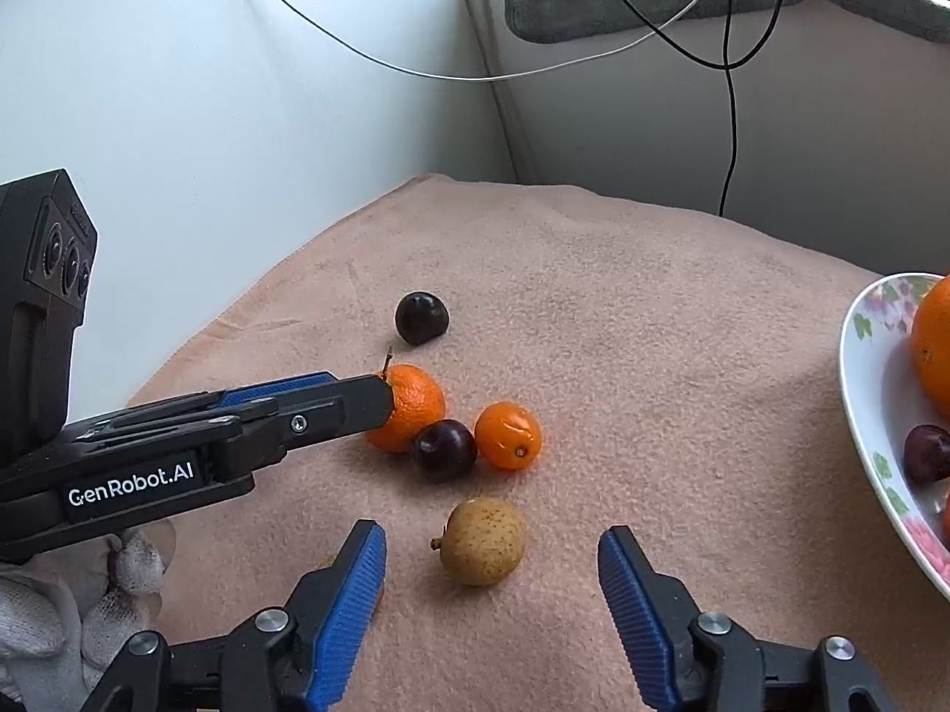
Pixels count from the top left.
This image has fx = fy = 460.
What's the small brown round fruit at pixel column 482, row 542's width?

Approx. 2.6cm

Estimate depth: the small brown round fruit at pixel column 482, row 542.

Approx. 13.3cm

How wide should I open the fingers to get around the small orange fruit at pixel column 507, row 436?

Approx. 2.4cm

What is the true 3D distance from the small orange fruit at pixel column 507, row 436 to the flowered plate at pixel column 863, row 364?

Approx. 14.2cm

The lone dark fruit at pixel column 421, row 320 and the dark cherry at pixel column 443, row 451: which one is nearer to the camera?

The dark cherry

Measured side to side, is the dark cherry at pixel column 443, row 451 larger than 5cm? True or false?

False

